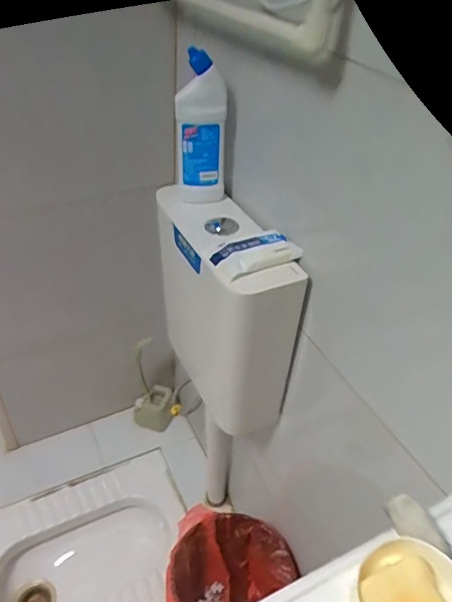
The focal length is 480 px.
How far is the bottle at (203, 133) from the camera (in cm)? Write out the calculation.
Edge pixels: (199, 48), (199, 203)
Physical span ≈ 26.2 cm
Span in pixels = 203 - 48 = 155 px
Distance = focal length × physical span / span in pixels = 480 × 26.2 / 155 = 81.1 cm
